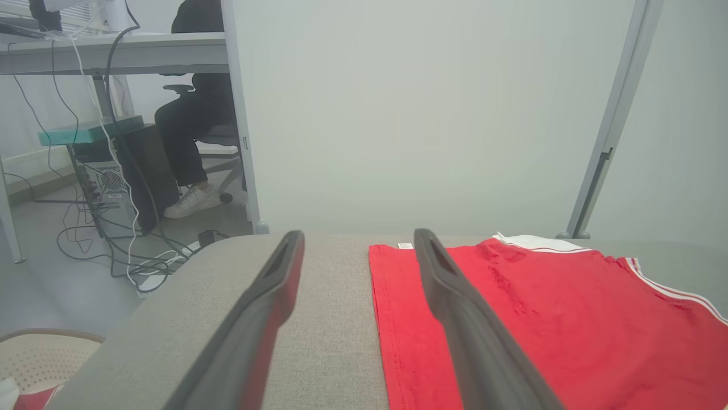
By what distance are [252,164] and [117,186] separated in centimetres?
71.8

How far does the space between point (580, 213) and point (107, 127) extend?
1631 millimetres

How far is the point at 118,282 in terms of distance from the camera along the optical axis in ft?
3.503

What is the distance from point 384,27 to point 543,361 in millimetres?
728

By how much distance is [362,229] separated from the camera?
0.870m

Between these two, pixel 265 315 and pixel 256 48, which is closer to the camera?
pixel 265 315

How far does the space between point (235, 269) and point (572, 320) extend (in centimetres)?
46.4

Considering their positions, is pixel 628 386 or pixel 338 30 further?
pixel 338 30

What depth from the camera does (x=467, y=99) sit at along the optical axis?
72.3 centimetres

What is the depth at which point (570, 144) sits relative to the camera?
760mm

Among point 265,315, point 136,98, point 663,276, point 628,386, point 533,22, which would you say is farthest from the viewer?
point 136,98

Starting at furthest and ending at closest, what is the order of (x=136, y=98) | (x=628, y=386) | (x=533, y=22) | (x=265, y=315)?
(x=136, y=98) → (x=533, y=22) → (x=628, y=386) → (x=265, y=315)

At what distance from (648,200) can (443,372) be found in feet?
3.216

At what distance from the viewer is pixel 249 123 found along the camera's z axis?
75.9cm

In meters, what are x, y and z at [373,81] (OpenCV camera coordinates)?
(0.024, -0.351, 0.710)

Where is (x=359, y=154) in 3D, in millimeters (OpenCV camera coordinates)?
(-15, -180, 782)

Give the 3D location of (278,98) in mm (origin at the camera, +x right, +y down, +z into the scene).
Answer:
(-228, -316, 731)

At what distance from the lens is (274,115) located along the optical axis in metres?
0.748

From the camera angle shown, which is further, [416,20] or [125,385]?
[416,20]

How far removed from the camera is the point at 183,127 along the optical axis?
1.474 metres

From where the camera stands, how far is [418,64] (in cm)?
69.2

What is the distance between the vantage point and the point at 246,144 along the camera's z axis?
29.97 inches

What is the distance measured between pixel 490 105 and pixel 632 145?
0.436 m
